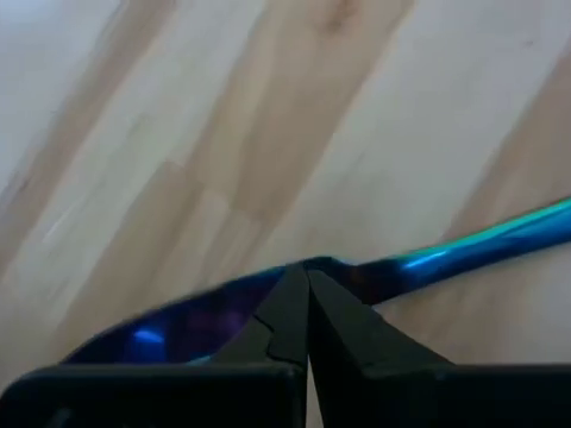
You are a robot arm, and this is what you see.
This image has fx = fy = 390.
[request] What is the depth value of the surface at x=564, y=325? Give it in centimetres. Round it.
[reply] 12 cm
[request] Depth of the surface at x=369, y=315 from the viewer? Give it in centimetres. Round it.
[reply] 8 cm
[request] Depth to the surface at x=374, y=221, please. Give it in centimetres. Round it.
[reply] 13 cm
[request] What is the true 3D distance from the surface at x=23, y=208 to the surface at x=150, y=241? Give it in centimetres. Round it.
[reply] 5 cm
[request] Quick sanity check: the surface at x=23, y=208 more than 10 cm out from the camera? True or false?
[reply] true
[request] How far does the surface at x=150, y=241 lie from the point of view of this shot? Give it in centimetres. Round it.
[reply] 13 cm
